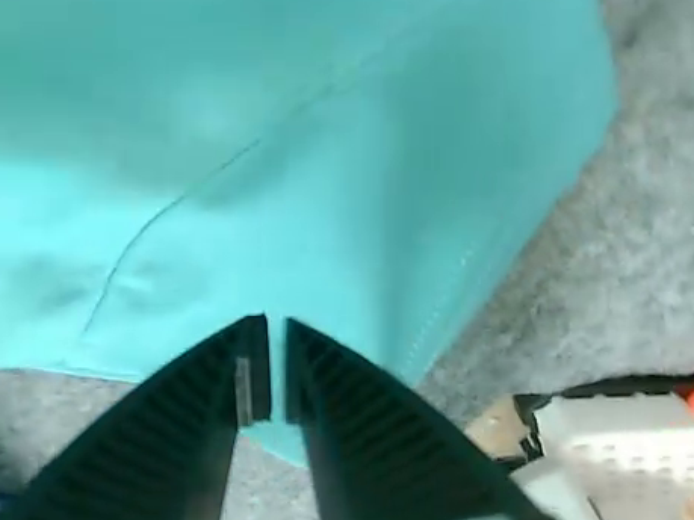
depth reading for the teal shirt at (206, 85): 0.135m.
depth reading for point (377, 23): 0.135m.
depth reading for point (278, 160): 0.150m.
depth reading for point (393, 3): 0.133m.
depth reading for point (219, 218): 0.156m.
